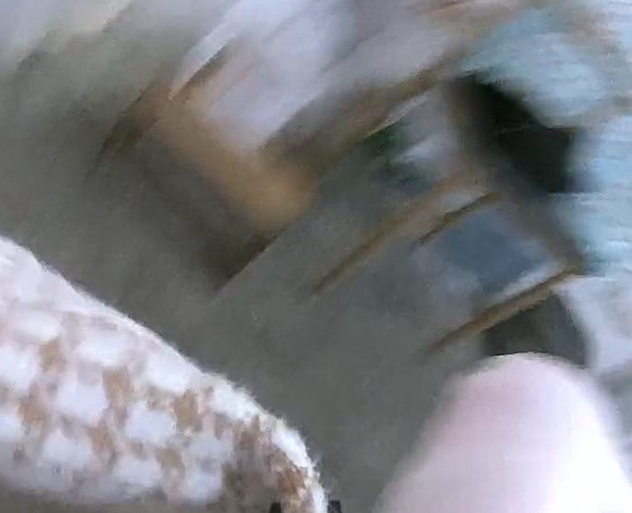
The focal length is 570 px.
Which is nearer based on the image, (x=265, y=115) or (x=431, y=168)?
(x=265, y=115)

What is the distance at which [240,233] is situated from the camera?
3.008ft

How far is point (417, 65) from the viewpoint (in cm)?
130.6

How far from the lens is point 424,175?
63.01 inches

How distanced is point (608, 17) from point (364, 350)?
1091mm

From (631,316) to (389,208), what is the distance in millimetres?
793

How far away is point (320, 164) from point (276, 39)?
0.323 metres

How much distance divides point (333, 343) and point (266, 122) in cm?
45.2

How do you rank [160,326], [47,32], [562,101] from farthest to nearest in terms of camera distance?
[562,101]
[47,32]
[160,326]

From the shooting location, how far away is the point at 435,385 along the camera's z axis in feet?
3.920

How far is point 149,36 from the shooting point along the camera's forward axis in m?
1.224

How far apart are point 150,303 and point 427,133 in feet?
3.363

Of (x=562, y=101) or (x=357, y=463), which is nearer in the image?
(x=357, y=463)

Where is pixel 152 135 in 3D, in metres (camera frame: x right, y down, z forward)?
(-0.254, -0.201, 0.878)

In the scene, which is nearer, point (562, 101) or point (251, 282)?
point (251, 282)

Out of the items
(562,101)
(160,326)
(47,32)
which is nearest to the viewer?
(160,326)

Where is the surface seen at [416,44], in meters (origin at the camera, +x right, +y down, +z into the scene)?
(0.243, -0.529, 1.326)

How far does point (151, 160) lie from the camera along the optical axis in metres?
0.892

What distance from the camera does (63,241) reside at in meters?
0.760

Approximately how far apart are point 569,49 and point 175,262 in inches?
45.69

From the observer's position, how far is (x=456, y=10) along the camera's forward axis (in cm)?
121.5

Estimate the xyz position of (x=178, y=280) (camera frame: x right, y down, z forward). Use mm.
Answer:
(-208, 33, 858)

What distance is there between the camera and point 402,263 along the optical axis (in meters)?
1.375
